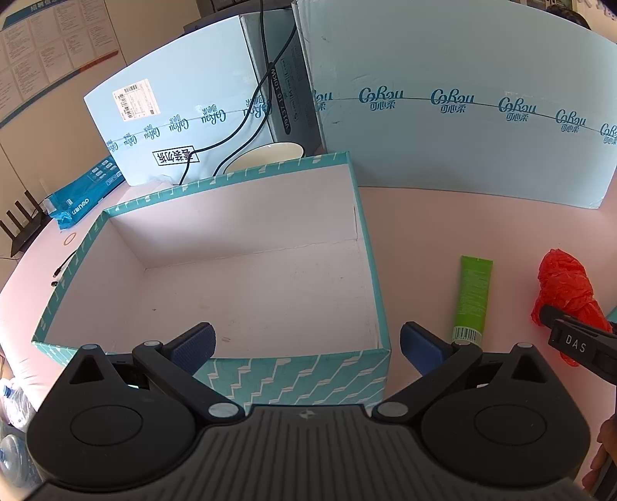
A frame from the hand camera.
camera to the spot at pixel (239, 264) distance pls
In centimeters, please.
33.3
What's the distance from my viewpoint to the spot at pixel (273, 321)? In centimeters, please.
27.3
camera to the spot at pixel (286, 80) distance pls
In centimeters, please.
35.8
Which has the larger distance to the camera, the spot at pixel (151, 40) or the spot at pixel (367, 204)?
spot at pixel (151, 40)
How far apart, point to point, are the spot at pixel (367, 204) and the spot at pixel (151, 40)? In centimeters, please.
253.2
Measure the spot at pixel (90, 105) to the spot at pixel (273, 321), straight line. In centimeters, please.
60.2
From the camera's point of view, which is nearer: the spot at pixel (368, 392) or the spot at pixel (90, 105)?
spot at pixel (368, 392)
